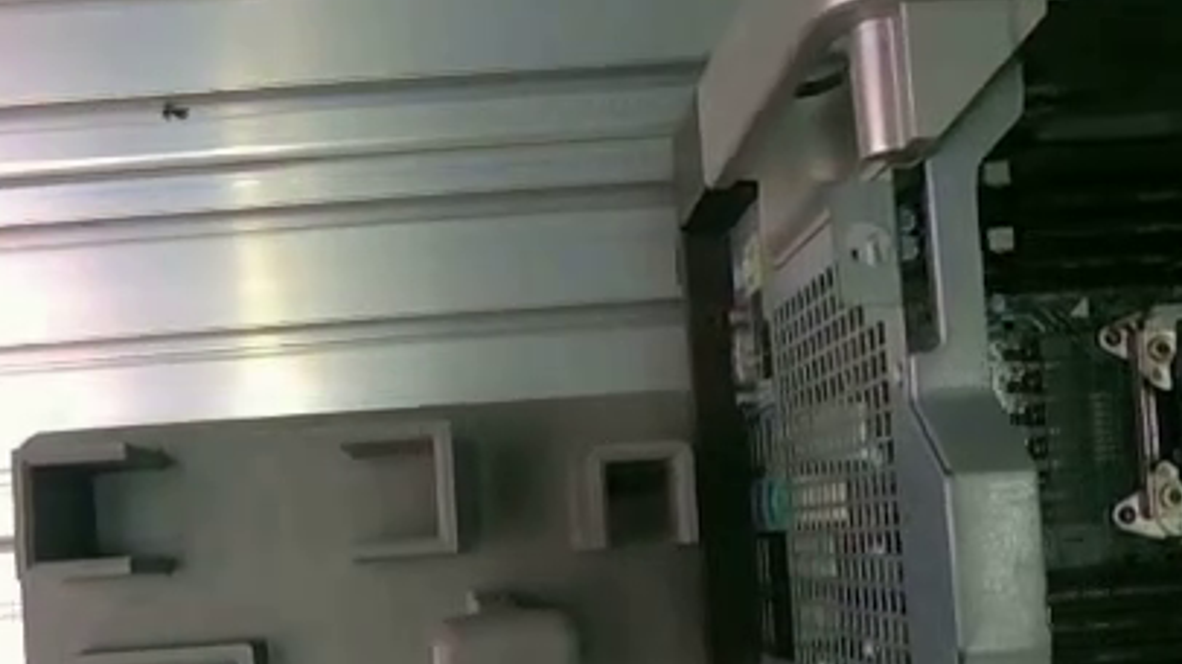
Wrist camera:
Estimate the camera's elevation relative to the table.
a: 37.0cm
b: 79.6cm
a: 37.0cm
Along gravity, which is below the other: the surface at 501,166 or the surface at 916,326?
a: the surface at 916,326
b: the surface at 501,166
b: the surface at 501,166
